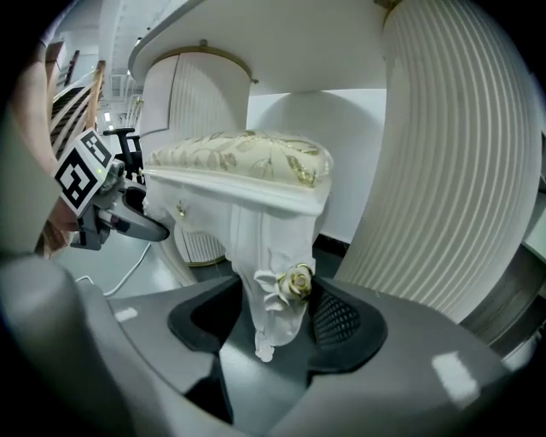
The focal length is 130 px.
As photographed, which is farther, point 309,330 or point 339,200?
point 339,200

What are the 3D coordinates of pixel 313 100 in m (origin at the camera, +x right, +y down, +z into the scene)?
(0.169, -0.503, 0.439)

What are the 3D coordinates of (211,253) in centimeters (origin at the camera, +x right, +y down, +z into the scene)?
(-23.9, 14.5, 44.2)

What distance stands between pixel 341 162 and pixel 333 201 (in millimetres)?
170

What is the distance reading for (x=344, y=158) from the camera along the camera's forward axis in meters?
0.467

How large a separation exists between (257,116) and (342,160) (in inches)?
19.63

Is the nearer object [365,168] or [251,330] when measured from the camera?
[251,330]

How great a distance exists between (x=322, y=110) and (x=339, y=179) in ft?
1.020

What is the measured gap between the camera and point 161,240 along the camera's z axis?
161 millimetres

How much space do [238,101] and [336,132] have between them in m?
0.390

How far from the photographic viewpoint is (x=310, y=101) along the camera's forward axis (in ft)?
1.472

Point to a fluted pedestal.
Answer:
(461, 171)

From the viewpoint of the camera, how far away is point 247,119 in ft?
2.055

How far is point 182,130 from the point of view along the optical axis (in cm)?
24.8

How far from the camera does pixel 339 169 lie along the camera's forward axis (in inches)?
19.34

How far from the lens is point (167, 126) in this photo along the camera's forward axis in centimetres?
22.8

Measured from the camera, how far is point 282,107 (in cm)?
51.3

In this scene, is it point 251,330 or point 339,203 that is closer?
point 251,330

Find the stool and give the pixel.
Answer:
(248, 158)
